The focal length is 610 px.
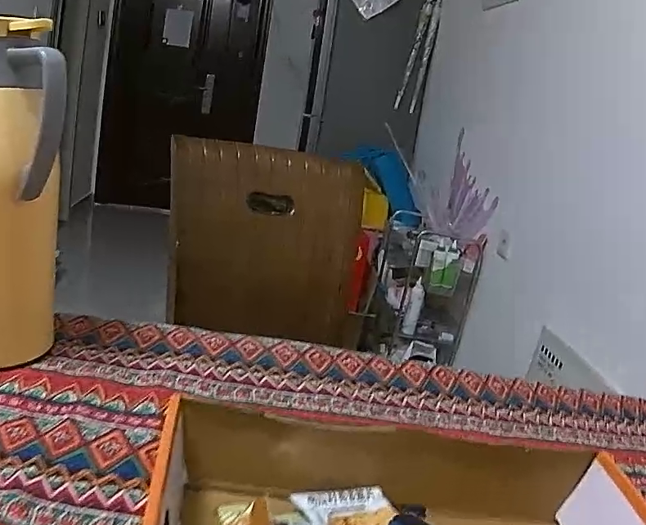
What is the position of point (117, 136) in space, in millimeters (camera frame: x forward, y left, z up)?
(4501, 1544, 1012)

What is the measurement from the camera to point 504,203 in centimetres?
201.8

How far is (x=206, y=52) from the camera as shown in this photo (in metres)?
4.483

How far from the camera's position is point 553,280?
163.7cm

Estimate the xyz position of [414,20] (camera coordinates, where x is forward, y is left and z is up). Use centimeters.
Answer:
(292.2, -50.2, 122.5)

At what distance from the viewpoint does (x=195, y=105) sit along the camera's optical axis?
180.37 inches

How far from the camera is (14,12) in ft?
7.896

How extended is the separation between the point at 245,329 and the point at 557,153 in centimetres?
110.7

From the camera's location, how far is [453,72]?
8.686 ft

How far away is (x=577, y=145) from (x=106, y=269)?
7.906ft

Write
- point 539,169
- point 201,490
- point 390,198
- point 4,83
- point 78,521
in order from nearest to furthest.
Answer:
point 78,521
point 201,490
point 4,83
point 539,169
point 390,198

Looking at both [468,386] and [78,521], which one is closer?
[78,521]

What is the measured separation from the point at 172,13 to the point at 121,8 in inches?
15.69

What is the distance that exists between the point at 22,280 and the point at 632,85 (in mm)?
1438

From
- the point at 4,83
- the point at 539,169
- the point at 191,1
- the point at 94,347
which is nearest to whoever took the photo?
the point at 4,83

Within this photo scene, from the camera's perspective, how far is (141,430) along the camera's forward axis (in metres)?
0.434

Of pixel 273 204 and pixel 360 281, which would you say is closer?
pixel 273 204

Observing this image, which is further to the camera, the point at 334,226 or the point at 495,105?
the point at 495,105

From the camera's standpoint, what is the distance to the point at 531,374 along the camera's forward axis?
1616 mm

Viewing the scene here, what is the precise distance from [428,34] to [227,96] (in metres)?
2.099

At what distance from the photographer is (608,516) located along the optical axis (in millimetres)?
380

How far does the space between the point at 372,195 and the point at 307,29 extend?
2324 mm

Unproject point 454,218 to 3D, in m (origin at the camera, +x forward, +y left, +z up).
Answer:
(2.413, -0.527, 0.184)
